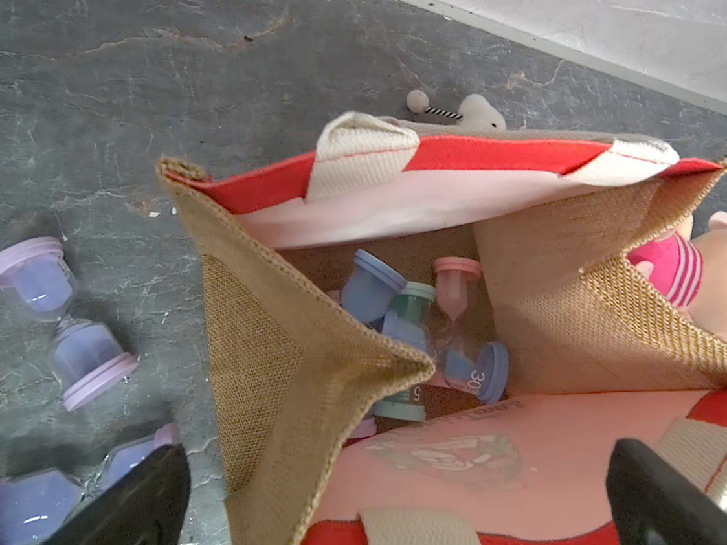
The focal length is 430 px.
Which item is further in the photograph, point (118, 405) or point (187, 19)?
point (187, 19)

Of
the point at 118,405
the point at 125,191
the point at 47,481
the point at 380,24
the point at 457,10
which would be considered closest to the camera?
the point at 47,481

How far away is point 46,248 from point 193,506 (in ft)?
0.62

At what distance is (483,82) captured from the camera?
465 millimetres

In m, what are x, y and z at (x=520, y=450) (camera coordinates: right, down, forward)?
(0.087, 0.090, 0.242)

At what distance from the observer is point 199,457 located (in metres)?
0.33

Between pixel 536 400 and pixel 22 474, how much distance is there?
1.116 ft

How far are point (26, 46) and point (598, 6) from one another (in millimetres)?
561

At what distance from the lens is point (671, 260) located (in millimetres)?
408

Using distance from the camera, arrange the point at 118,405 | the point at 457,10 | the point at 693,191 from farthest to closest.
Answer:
the point at 457,10
the point at 118,405
the point at 693,191

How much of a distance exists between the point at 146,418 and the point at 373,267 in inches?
7.38

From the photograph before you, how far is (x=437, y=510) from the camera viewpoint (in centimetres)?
16.8

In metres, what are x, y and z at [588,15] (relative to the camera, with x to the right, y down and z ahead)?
(0.269, -0.287, 0.471)

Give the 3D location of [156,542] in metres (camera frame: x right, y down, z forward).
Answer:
(-0.040, 0.049, 0.095)

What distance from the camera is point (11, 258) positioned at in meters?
0.28

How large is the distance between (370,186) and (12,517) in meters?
0.27

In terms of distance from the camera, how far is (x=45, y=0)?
356mm

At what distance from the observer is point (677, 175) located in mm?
200

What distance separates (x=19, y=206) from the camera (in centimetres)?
32.9

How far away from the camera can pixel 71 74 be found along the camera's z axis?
0.35 metres

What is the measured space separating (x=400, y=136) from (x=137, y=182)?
0.28m

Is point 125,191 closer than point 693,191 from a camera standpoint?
No

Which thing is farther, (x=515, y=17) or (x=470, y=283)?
(x=515, y=17)
